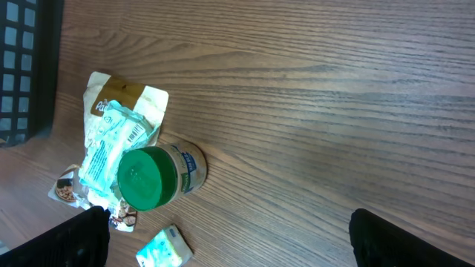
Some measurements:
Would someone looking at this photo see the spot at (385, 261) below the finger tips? Yes.
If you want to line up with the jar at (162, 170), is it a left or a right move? Left.
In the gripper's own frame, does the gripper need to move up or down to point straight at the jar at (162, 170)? Down.
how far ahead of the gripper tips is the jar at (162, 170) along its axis 131 millimetres.
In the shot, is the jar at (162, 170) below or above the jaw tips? Above.
